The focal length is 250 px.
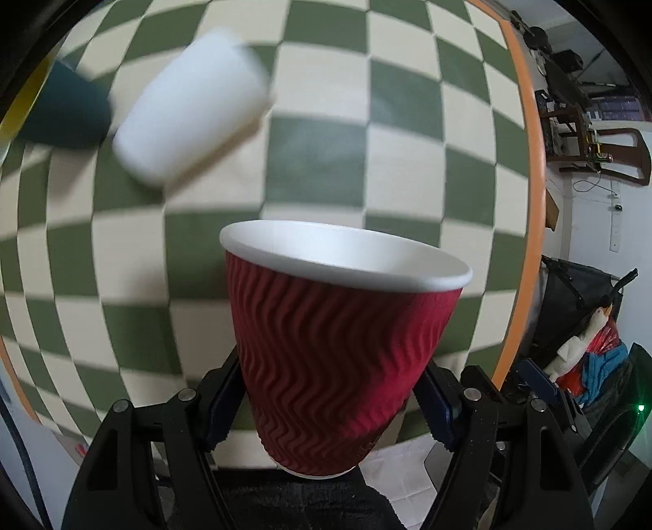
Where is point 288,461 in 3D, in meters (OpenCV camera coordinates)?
(-0.018, 0.084, 0.091)

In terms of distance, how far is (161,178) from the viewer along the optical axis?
0.167m

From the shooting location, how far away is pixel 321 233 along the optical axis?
0.147 m

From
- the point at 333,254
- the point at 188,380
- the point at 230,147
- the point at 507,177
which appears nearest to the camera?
the point at 333,254

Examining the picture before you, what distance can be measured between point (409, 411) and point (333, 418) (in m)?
0.281

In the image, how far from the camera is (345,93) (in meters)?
0.183

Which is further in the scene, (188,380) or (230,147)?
(188,380)

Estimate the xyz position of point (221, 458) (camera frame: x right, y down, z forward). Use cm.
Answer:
(-14.2, 24.1, 24.5)

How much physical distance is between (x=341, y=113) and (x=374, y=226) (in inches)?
4.24

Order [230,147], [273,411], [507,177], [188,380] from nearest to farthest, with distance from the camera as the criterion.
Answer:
[273,411] → [230,147] → [188,380] → [507,177]

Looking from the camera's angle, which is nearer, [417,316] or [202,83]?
[417,316]

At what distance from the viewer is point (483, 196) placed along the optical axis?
0.238 metres

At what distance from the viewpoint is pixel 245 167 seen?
18.3cm

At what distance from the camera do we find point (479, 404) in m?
0.066

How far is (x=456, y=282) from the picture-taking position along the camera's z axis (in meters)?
0.066

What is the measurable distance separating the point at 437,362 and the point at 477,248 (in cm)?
14.7

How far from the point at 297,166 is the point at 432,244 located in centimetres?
15.0

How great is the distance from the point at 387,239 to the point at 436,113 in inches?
6.95

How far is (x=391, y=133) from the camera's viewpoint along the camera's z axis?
0.201 meters

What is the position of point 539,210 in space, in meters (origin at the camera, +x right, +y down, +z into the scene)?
(0.318, -0.099, 0.267)

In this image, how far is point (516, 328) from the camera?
309mm

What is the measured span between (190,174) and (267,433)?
0.194m
